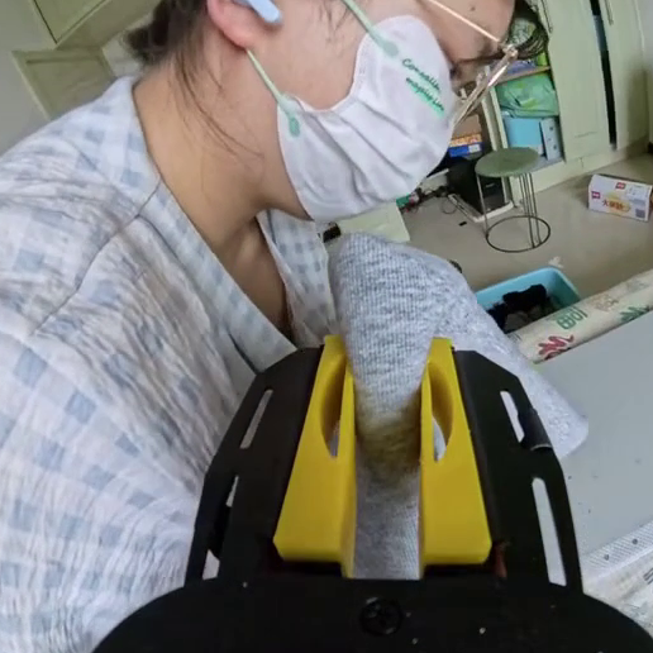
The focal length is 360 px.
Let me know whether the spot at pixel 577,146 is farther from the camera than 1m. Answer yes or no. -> Yes.
